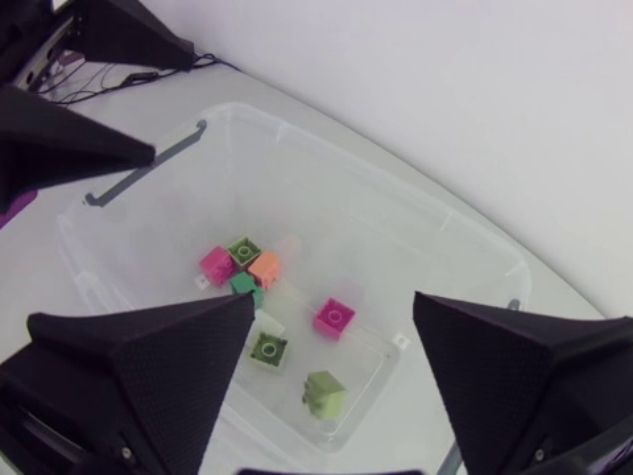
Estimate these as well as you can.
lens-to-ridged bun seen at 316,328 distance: Not in frame.
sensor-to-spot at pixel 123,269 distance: 12.7 inches.
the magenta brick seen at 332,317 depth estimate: 11.8 inches.
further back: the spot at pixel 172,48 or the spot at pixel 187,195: The spot at pixel 187,195.
